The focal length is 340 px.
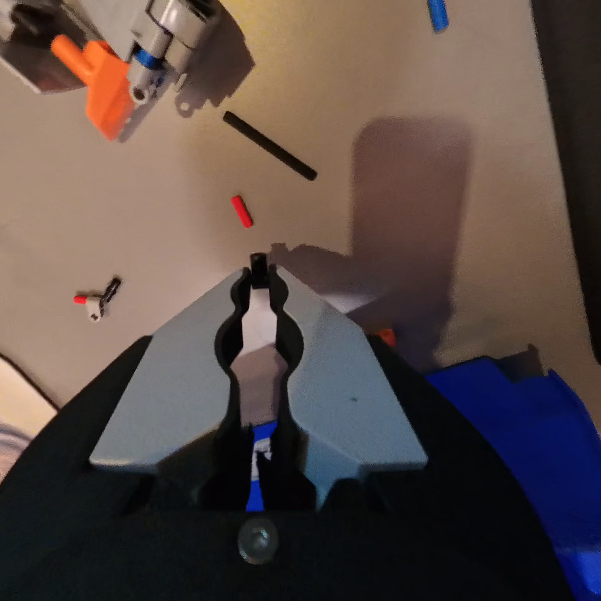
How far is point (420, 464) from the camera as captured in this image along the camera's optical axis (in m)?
0.07

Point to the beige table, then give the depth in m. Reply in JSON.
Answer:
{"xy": [33, 207], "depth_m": 0.165}

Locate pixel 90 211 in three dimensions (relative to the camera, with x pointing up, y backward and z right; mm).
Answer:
(46, -167, -111)

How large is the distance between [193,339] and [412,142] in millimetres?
126

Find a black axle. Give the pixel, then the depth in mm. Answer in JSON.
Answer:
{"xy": [269, 146], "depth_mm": 149}

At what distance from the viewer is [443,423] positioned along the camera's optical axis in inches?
2.93

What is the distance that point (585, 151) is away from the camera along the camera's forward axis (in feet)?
0.48

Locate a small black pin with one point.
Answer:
[258, 264]

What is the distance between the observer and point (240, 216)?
0.539ft

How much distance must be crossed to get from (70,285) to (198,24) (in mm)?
159

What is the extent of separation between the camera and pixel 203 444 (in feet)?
0.21

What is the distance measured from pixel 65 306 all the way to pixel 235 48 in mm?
172

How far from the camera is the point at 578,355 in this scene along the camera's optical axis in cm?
20.9

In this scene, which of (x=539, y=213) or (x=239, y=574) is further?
(x=539, y=213)

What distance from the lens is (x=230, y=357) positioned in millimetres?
102

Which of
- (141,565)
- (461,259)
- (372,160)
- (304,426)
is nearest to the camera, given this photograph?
(141,565)

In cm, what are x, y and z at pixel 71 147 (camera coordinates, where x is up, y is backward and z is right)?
(7.3, -15.1, -11.1)

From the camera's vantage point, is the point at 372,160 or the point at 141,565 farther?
the point at 372,160

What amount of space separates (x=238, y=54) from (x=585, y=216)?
16.1 centimetres

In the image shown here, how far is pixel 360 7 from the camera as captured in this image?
130mm
